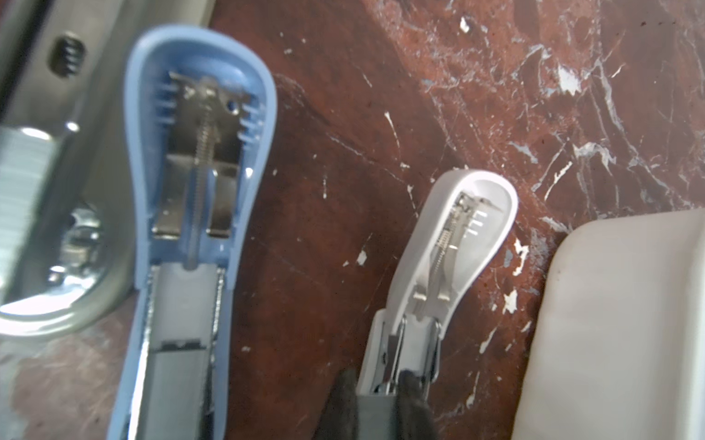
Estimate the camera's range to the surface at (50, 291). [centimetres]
8.0 centimetres, roughly.
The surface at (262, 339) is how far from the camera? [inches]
Its depth is about 4.2 inches.
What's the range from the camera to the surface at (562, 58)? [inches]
It's roughly 6.6 inches from the lens.
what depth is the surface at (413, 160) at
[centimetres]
I'd estimate 13.0 centimetres.
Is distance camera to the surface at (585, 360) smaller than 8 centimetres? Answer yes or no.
No
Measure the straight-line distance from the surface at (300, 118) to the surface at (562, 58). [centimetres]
Best guess: 15.9 centimetres.
